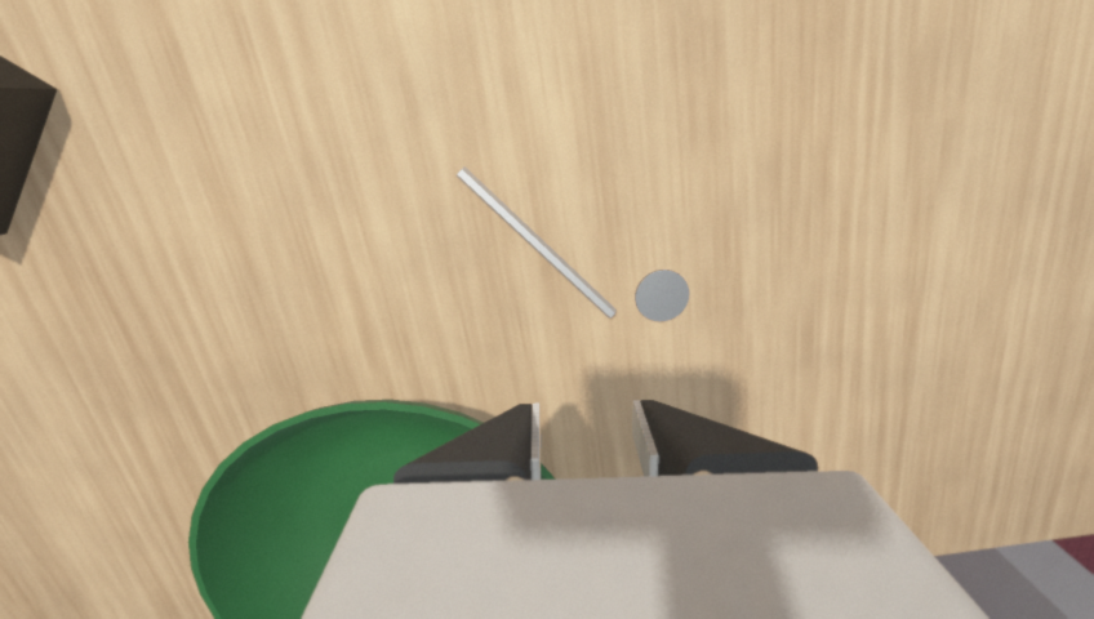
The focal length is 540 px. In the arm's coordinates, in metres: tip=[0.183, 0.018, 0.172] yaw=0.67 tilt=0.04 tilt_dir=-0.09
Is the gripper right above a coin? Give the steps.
Coin: pixel (662, 295)
Spot straight below the gripper: (566, 315)
Gap right in the picture ≈ 0.040 m
Gap up in the picture ≈ 0.008 m
Picture right, in the arm's axes = (cos(yaw), sin(yaw)) = (cos(0.67), sin(0.67)) = (0.784, 0.621)
Picture up, in the arm's axes = (-sin(yaw), cos(yaw)) = (-0.621, 0.784)
Move = gap right × picture right + gap up × picture up = 0.040 × (0.784, 0.621) + 0.008 × (-0.621, 0.784) = (0.026, 0.031) m
Goal = tip + move = (0.183, 0.018) + (0.026, 0.031) = (0.209, 0.049) m
Distance to move = √(0.026² + 0.031²) = 0.040 m
Lined up (within 0.02 m)? 0.040 ≥ 0.02, so no
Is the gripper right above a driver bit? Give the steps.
Driver bit: pixel (534, 241)
Spot straight below the gripper: (566, 315)
Gap right in the picture ≈ -0.013 m
Gap up in the picture ≈ 0.033 m
Picture right, in the arm's axes = (cos(yaw), sin(yaw)) = (cos(0.67), sin(0.67)) = (0.784, 0.621)
Picture up, in the arm's axes = (-sin(yaw), cos(yaw)) = (-0.621, 0.784)
Move = gap right × picture right + gap up × picture up = -0.013 × (0.784, 0.621) + 0.033 × (-0.621, 0.784) = (-0.031, 0.018) m
Goal = tip + move = (0.183, 0.018) + (-0.031, 0.018) = (0.152, 0.036) m
Distance to move = √((-0.031)² + 0.018²) = 0.036 m
Lined up (within 0.02 m)? 0.036 ≥ 0.02, so no
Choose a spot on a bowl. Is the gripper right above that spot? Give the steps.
Bowl: pixel (301, 499)
Spot straight below the gripper: (566, 315)
Gap right in the picture ≈ -0.125 m
Gap up in the picture ≈ -0.084 m
Picture right, in the arm's axes = (cos(yaw), sin(yaw)) = (cos(0.67), sin(0.67)) = (0.784, 0.621)
Picture up, in the arm's axes = (-sin(yaw), cos(yaw)) = (-0.621, 0.784)
Move = gap right × picture right + gap up × picture up = -0.125 × (0.784, 0.621) + (-0.084) × (-0.621, 0.784) = (-0.046, -0.143) m
Goal = tip + move = (0.183, 0.018) + (-0.046, -0.143) = (0.137, -0.125) m
Distance to move = √((-0.046)² + (-0.143)²) = 0.150 m
Lined up (within 0.02 m)? 0.150 ≥ 0.02, so no
